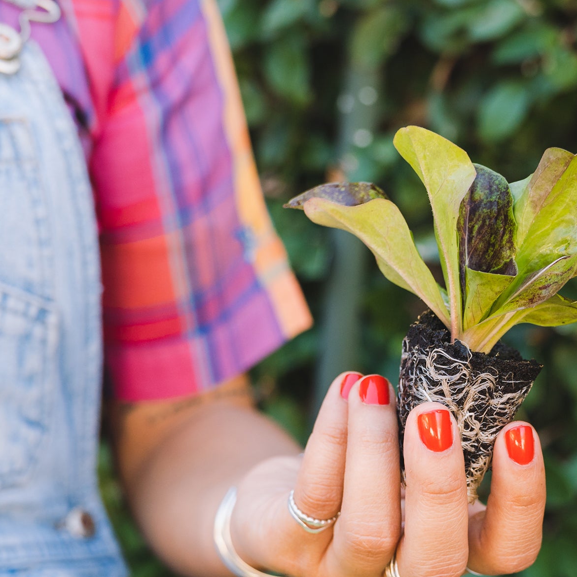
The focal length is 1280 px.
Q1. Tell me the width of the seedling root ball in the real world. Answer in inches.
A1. around 1.7 in

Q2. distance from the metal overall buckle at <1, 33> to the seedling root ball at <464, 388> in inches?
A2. around 10.0 in

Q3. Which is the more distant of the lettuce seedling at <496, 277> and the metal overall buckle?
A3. the metal overall buckle

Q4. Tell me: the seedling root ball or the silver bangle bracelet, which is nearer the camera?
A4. the seedling root ball

